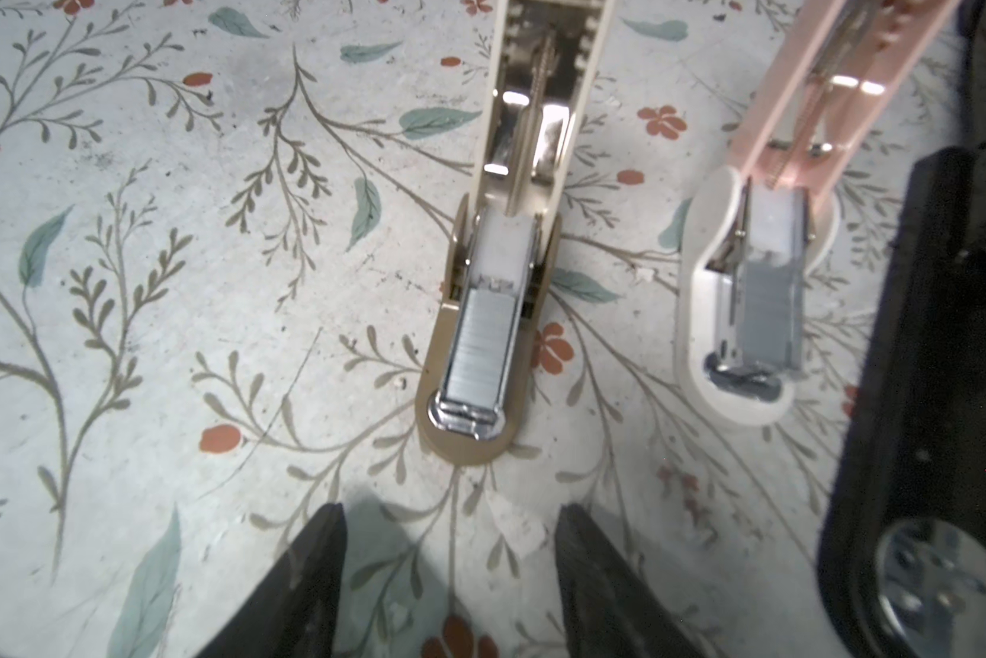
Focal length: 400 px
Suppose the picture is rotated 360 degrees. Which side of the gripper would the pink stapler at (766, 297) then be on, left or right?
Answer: Right
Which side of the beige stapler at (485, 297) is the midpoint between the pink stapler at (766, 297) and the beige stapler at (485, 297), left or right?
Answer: Right
